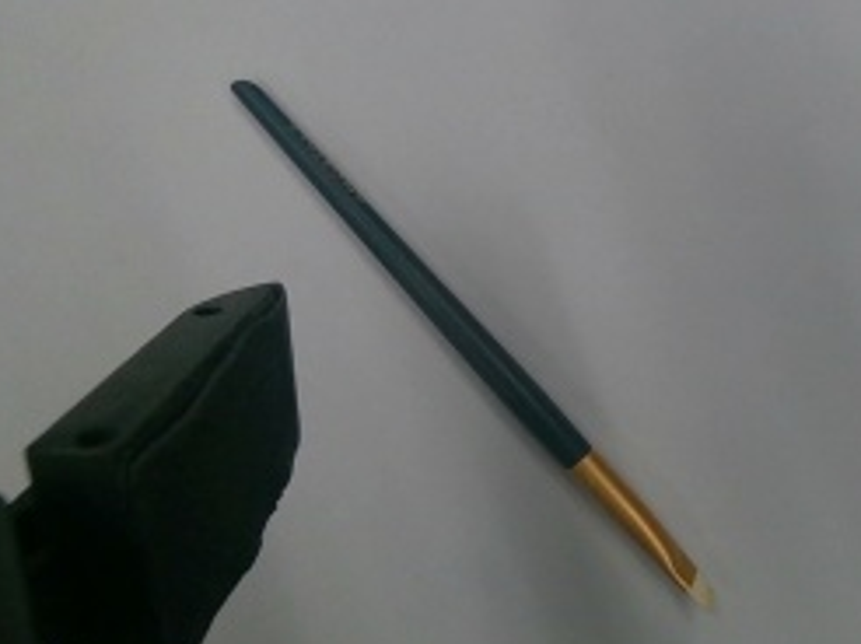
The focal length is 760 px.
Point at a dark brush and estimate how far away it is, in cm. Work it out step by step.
Location: (463, 334)
Edges: (235, 83), (708, 599)
Apparent span = sqrt((708 - 235)^2 + (599 - 83)^2) = 700 px
Actual span: about 15.3 cm
Depth = focal length * actual span / apparent span = 760 * 15.3 / 700 = 16.6 cm
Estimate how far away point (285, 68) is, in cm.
16.9
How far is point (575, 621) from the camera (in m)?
0.163
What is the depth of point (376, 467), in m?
0.163
